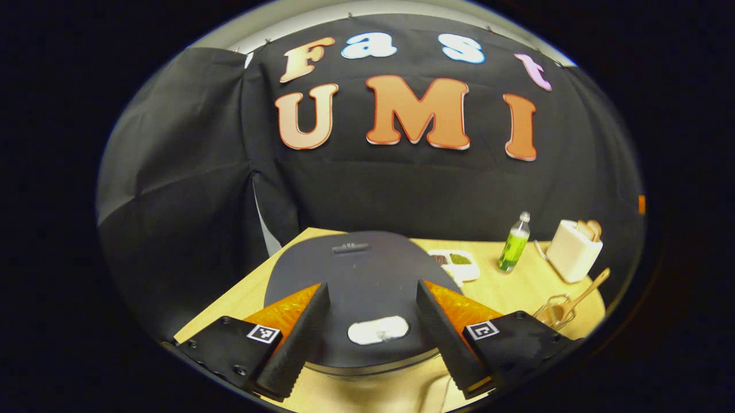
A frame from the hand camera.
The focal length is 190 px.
**Quick one: depth of the spot at (216,218)? Round it.**
Approximately 63 centimeters.

**Which is the far one, the pale oval button at (378,330) or the rice cooker at (359,287)?**
The rice cooker, by depth.

**From the camera's point of view, is the spot at (306,90) or the spot at (505,141) farther away?**
The more distant is the spot at (306,90).

**Is it the spot at (379,223) or the spot at (444,304) that's closer to the camera?**
The spot at (444,304) is in front.

**If I drew a straight line from the rice cooker at (359,287) to the pale oval button at (378,330), how long would it be? Round it.**
It comes to 6 centimeters.

**How far from the camera would you say the spot at (254,202) is? Round it.**
I'd estimate 88 centimeters.

**does the spot at (249,105) exceed 50 centimeters in distance from the camera
Yes or no?**
yes

